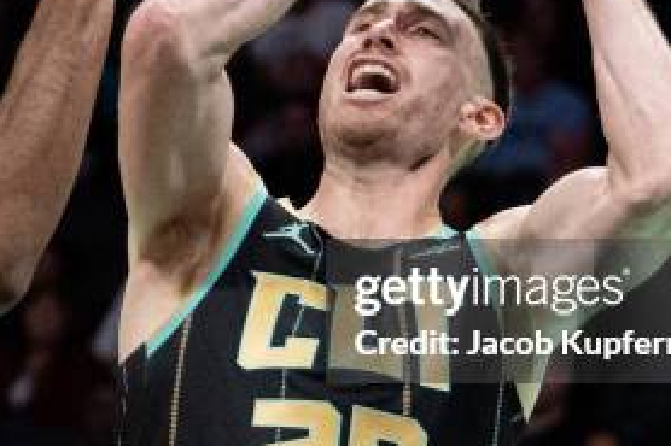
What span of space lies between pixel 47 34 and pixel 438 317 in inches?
46.3

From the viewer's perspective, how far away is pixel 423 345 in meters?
6.26

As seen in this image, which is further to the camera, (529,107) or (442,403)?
(529,107)

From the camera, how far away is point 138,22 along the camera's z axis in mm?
6131

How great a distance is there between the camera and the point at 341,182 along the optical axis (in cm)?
672

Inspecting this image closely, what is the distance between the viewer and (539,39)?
55.1ft

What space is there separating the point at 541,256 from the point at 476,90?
0.65m

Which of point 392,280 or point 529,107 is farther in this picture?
point 529,107

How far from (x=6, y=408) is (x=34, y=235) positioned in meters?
10.6

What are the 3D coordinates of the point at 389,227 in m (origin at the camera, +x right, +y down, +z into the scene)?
(0.09, 0.01, 6.62)

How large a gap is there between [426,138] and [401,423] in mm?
765

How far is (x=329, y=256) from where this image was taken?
21.1 feet

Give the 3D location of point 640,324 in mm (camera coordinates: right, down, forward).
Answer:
(1073, 356, 14047)

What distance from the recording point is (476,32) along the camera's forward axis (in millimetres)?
7064

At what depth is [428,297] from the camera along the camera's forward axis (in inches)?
251

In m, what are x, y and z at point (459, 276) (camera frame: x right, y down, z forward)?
(0.20, 0.09, 6.41)

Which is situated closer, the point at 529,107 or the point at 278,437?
the point at 278,437

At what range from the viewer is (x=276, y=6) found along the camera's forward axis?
6.30 meters

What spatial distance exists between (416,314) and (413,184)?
49cm

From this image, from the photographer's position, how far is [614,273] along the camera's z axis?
6427mm

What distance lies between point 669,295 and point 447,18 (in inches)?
257
